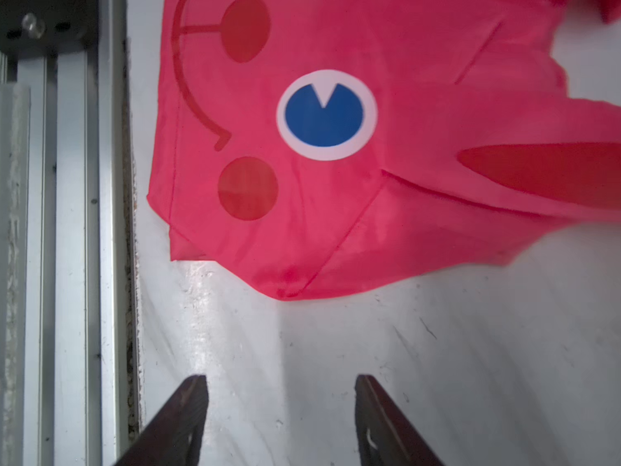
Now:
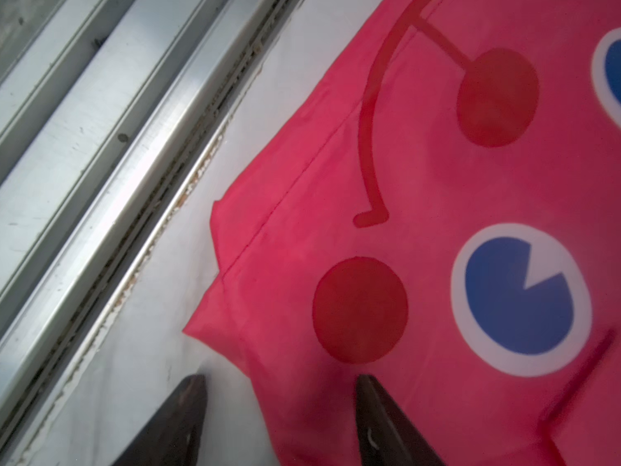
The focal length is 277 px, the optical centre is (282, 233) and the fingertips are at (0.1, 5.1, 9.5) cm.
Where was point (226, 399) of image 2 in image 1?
[213, 279]
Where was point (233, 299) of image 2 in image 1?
[183, 230]
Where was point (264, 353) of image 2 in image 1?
[214, 242]
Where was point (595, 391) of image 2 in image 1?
[396, 127]
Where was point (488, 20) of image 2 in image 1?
out of view
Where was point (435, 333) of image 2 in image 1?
[294, 167]
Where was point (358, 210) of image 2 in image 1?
[213, 142]
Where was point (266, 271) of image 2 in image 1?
[190, 205]
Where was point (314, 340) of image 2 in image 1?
[233, 218]
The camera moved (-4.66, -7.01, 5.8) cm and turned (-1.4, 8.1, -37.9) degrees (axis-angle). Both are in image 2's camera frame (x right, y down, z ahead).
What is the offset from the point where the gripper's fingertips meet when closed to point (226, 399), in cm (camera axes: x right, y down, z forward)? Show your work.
Match in image 1: (213, 279)
Lens distortion: small
With the camera's turn undone = (213, 279) rotated by (1.4, -8.1, 37.9) degrees = (160, 207)
Parallax in y = 207 − 399 = -192 px
Pixels from centre = 207 − 233 = -26 px
Depth = (focal length × move down − pixels from centre × move ahead) / parallax = (277 × (-7.01) − (-26) × 5.8) / (-192) = (-1941.77 − (-150.8)) / (-192) = -1790.97 / (-192) = 9.3 cm
Right of the camera ≈ -1.9 cm
Down from the camera ≈ 5.2 cm
Offset = (right, down, depth) − fingertips = (-1.9, 5.2, 9.3) − (0.1, 5.1, 9.5) = (-2.0, 0.1, -0.2) cm
Between the fingers? yes
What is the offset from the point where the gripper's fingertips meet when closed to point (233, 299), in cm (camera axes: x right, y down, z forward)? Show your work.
Match in image 1: (183, 230)
Lens distortion: small
With the camera's turn undone = (183, 230) rotated by (1.4, -8.1, 37.9) degrees = (166, 146)
Parallax in y = 146 − 299 = -153 px
Pixels from centre = 146 − 233 = -87 px
Depth = (focal length × move down − pixels from centre × move ahead) / parallax = (277 × (-7.01) − (-87) × 5.8) / (-153) = (-1941.77 − (-504.6)) / (-153) = -1437.17 / (-153) = 9.4 cm
Right of the camera = (x − centre x) × depth / focal length = (233 − 282) × 9.4 / 277 = -1.7 cm
Down from the camera = (y − centre y) × depth / focal length = (299 − 233) × 9.4 / 277 = 2.2 cm
Offset = (right, down, depth) − fingertips = (-1.7, 2.2, 9.4) − (0.1, 5.1, 9.5) = (-1.8, -2.9, -0.1) cm
Between the fingers? no
